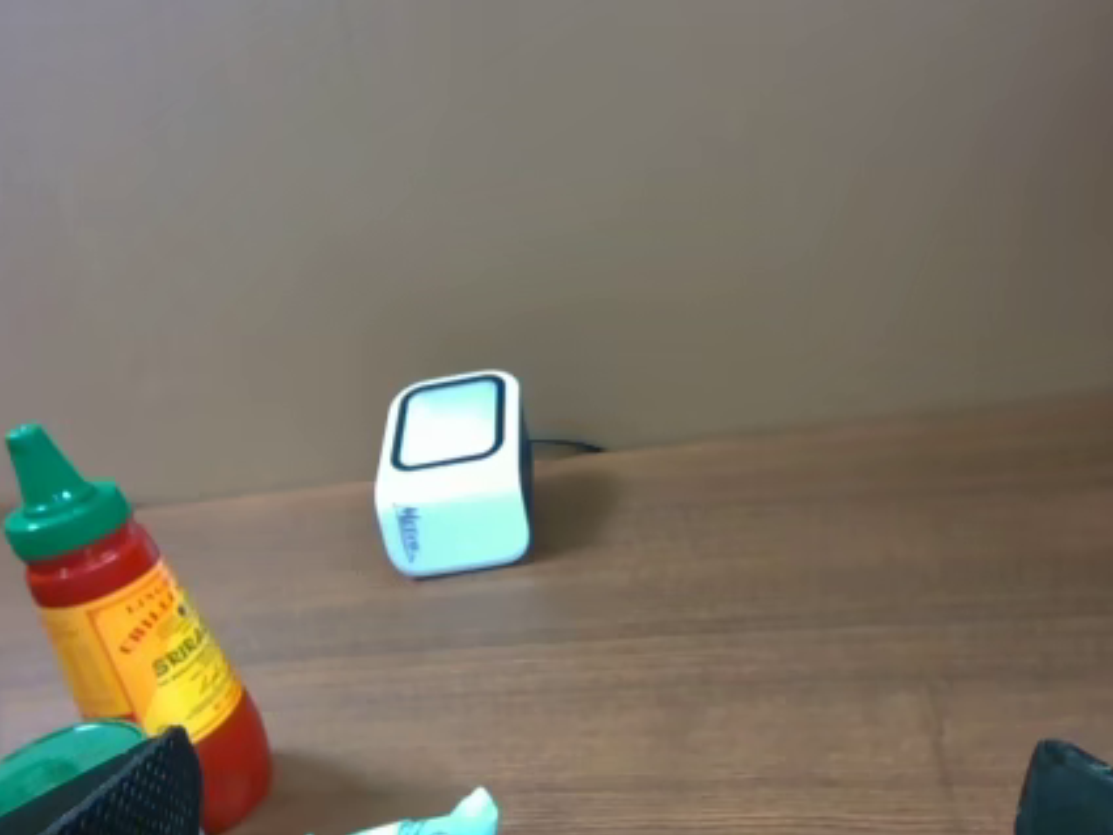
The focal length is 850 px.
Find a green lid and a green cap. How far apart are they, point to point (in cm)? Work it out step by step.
Green lid: pixel (51, 760), depth ≈ 28.2 cm
Green cap: pixel (74, 511), depth ≈ 30.2 cm
Difference in the image plane ≈ 8.2 cm
Depth difference = 30.2 − 28.2 = 2.0 cm
Distance = √(difference in the image plane² + depth difference²) = √(8.2² + 2.0²) = 8.4 cm
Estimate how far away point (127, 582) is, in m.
0.315
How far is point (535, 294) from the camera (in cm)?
60.2
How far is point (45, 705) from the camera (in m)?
0.473
